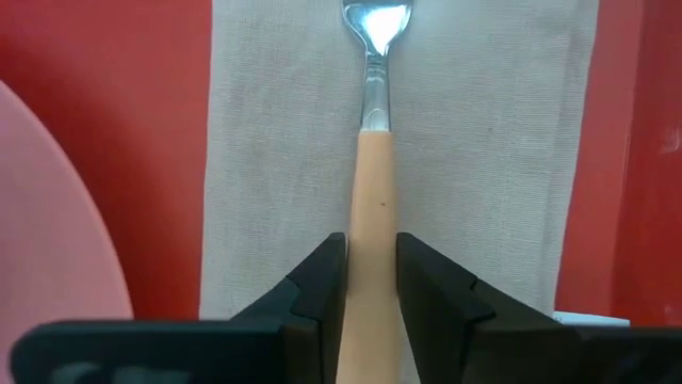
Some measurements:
### What's farther from the viewpoint: the spot at pixel [179, 65] or the spot at pixel [438, 329]?
the spot at pixel [179, 65]

### What's the range from the camera to the spot at pixel [335, 37]? Give it in metres.
0.110 m

### Could you estimate how far the spot at pixel [346, 351] is from the camera? Give it in metres.
0.106 m

### Give an estimate of the distance between the spot at pixel [438, 329] and the spot at pixel [506, 236]. Give it in metres.
0.048 m

### The spot at pixel [335, 37] is how far from the spot at pixel [234, 286]? Give it in metres.
0.090 m

### the depth at the spot at pixel [599, 54]? Give it in metres.
0.103 m

### What depth would a depth sensor at the camera report for the spot at pixel [506, 236]? Give it in metres.
0.106 m

